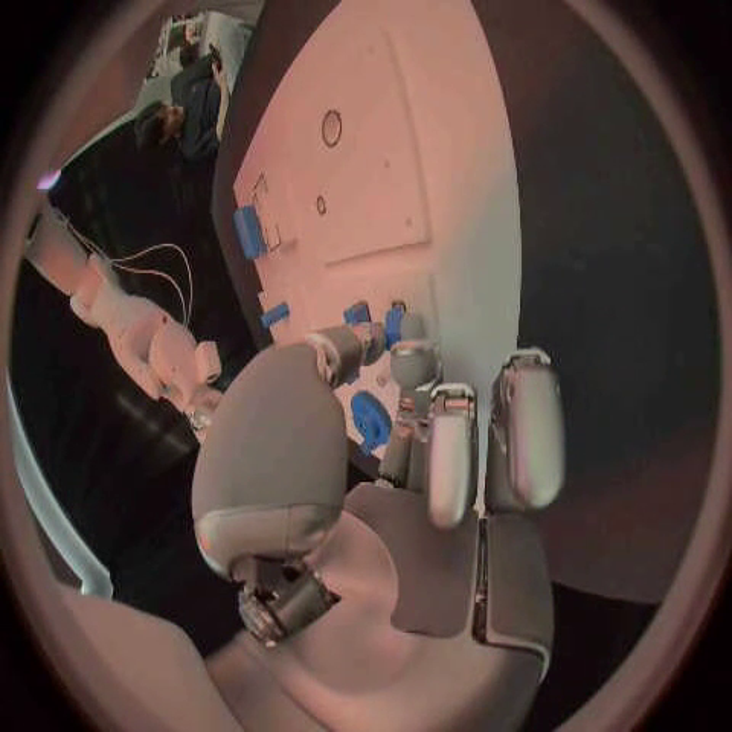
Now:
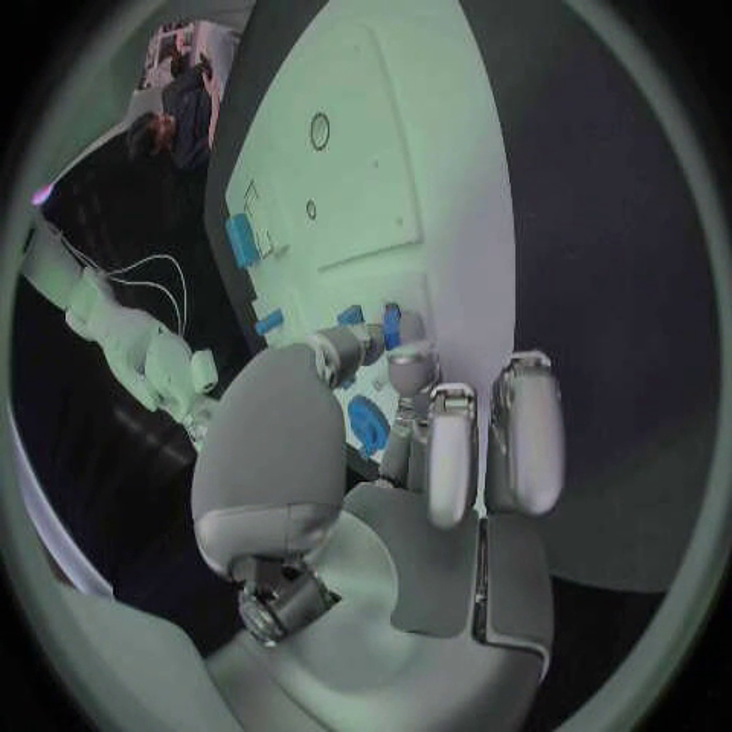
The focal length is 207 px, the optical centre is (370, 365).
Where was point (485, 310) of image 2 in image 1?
[489, 312]
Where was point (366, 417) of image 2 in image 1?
[369, 412]
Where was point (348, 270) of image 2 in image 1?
[356, 267]
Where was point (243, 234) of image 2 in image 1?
[251, 226]
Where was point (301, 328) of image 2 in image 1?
[306, 322]
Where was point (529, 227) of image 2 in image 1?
[535, 234]
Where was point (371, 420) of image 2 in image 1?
[373, 415]
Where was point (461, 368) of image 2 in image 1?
[462, 368]
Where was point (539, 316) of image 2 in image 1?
[541, 321]
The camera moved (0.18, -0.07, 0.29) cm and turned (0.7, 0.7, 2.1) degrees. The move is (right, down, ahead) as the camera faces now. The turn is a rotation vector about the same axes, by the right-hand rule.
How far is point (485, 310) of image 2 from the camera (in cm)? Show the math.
Same point in image 1: (489, 312)
Lens distortion: too large to triangulate
Depth by eye ≈ 10.6 cm
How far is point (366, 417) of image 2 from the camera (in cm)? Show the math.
Same point in image 1: (369, 412)
Lens distortion: too large to triangulate
Depth by eye ≈ 22.5 cm
